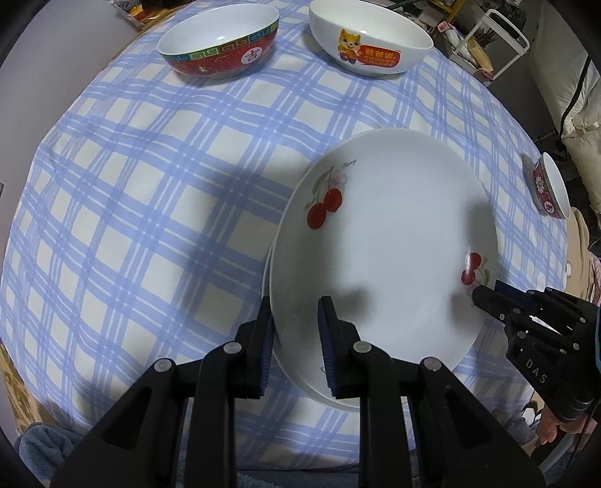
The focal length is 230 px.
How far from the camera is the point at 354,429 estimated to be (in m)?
0.152

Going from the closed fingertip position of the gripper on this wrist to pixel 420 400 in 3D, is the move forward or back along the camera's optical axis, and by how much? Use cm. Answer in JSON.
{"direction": "back", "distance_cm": 7.4}

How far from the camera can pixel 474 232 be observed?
152mm

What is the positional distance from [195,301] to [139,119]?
0.576ft

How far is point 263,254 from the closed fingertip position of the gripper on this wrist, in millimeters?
45

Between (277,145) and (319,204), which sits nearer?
(319,204)

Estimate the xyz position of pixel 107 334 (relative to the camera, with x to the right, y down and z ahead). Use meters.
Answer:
(-0.154, 0.074, 0.130)

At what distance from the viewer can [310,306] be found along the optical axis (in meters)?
0.131

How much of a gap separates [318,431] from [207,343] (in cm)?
12.2

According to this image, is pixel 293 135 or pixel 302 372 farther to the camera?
pixel 293 135

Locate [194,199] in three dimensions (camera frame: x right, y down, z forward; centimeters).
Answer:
(-7.6, -3.3, 15.6)

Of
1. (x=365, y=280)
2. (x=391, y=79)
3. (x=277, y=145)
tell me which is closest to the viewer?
(x=365, y=280)

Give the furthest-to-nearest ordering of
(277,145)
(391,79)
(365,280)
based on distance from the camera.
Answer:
(391,79), (277,145), (365,280)

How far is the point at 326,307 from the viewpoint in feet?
0.353

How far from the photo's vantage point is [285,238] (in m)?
0.113

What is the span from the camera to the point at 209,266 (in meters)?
0.153

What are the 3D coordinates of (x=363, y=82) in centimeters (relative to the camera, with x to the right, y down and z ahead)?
(6.8, -16.5, 18.7)

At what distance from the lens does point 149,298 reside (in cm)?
14.2

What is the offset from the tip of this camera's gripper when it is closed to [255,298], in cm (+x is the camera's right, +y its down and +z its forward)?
(-2.8, 0.2, 2.2)

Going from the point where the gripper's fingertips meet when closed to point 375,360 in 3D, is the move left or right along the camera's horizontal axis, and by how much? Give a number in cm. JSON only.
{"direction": "right", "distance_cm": 2.7}

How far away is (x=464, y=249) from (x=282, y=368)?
0.167 m

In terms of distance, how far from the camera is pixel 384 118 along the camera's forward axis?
0.182 metres

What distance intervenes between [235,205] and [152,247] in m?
0.070

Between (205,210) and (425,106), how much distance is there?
0.819 feet

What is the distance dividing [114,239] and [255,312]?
12.7cm

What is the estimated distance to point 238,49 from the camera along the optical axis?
0.398 ft

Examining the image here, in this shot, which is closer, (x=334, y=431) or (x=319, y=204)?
(x=319, y=204)
